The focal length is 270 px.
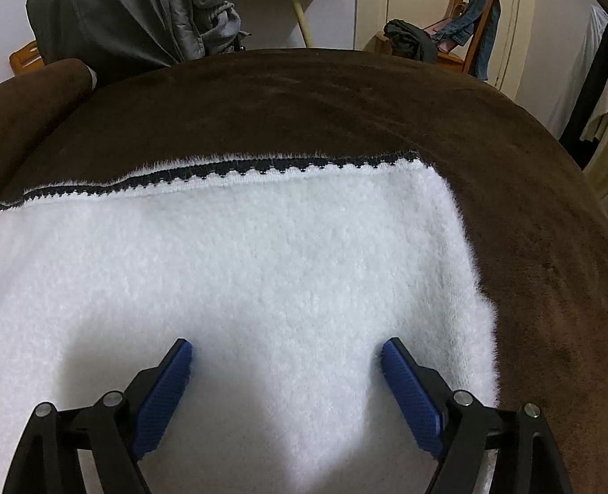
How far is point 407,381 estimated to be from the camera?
0.282ft

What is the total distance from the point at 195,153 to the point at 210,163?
0.099ft

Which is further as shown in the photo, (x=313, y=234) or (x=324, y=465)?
(x=313, y=234)

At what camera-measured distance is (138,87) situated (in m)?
0.360

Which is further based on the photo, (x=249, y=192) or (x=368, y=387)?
(x=249, y=192)

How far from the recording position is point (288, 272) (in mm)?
133

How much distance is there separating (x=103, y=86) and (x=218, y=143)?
540mm

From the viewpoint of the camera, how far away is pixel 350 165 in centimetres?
17.4

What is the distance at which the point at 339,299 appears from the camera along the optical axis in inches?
4.97

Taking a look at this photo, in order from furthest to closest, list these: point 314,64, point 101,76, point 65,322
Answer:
point 101,76 → point 314,64 → point 65,322

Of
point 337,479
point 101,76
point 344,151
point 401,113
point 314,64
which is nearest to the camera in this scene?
point 337,479

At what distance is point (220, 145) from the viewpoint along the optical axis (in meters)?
0.207

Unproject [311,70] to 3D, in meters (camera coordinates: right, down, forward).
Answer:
(0.014, -0.244, 0.322)

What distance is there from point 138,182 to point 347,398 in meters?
0.195

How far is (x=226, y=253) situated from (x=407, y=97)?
0.276 meters

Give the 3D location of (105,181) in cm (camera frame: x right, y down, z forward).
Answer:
(-17.7, -6.4, 19.4)

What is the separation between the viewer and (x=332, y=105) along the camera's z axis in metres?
0.249

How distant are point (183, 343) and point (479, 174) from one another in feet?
0.772

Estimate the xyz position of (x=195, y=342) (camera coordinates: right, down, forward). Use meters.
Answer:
(-0.050, 0.043, 0.114)

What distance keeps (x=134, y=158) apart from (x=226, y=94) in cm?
13.6

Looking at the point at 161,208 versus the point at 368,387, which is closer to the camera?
the point at 368,387

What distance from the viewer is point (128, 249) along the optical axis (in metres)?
0.140

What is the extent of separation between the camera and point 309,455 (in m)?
0.088
